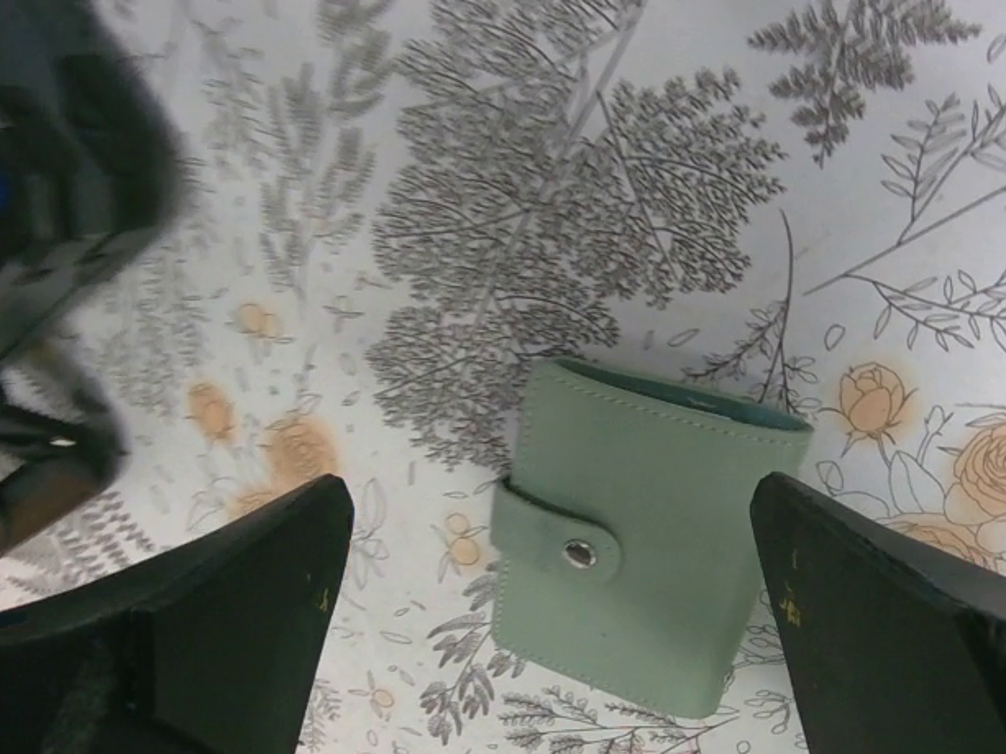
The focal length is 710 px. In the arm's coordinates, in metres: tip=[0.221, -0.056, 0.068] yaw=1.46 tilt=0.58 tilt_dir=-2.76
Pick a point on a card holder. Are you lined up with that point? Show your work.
Card holder: pixel (627, 583)
Going straight down, the gripper lands at: (608, 404)
Error right in the picture: about 0.007 m
Error up in the picture: about -0.057 m
Picture right, in the arm's axes = (cos(yaw), sin(yaw)) = (cos(1.46), sin(1.46)) = (0.111, 0.994)
Picture up, in the arm's axes = (-sin(yaw), cos(yaw)) = (-0.994, 0.111)
Move = error right * picture right + error up * picture up = 0.007 * (0.111, 0.994) + (-0.057) * (-0.994, 0.111) = (0.057, 0.001) m
Target = tip + move = (0.221, -0.056) + (0.057, 0.001) = (0.278, -0.055) m
Length of the move = sqrt(0.057^2 + 0.001^2) = 0.057 m
Lined up (within 0.02 m)? 0.057 >= 0.02, so no
